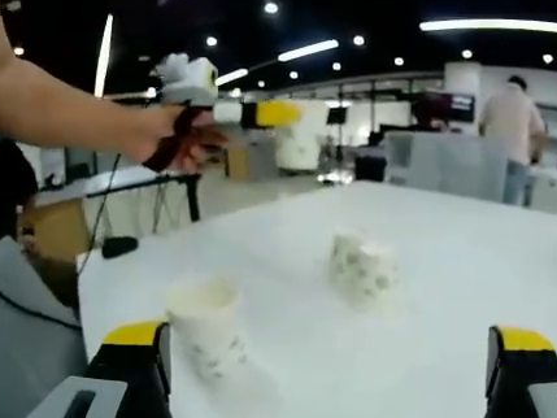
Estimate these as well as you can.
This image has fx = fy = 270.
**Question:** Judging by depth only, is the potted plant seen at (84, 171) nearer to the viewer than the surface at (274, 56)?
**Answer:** Potted plant not found.

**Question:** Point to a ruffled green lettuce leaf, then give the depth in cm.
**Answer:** No ruffled green lettuce leaf visible.

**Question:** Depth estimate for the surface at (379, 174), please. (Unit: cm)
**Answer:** 424 centimeters.

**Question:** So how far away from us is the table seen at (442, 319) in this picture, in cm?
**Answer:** 29 centimeters.

